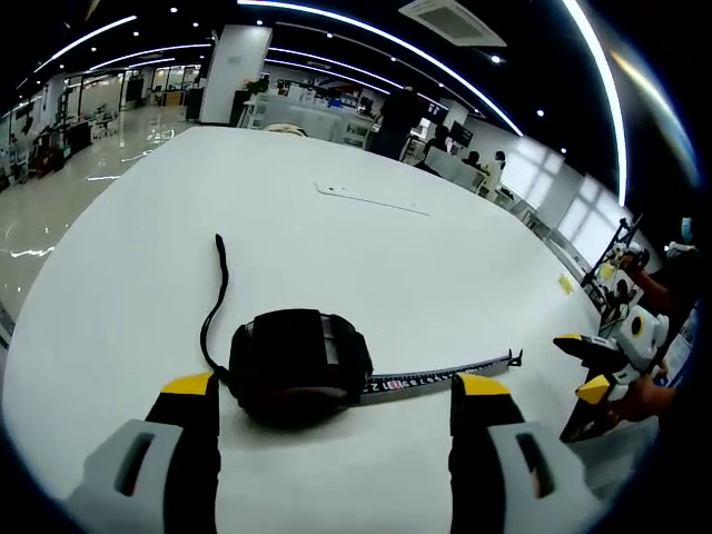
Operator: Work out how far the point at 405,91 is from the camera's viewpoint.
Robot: It's roughly 207.2 cm from the lens.
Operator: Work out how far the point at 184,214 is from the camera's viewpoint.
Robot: It's roughly 26.9 cm from the lens.
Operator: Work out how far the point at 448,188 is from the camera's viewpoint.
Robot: It's roughly 102.9 cm from the lens.
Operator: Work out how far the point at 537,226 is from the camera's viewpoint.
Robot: It's roughly 392.8 cm from the lens.
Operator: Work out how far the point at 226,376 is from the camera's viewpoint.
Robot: It's roughly 14.6 cm from the lens.
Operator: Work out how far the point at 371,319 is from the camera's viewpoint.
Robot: It's roughly 24.4 cm from the lens.
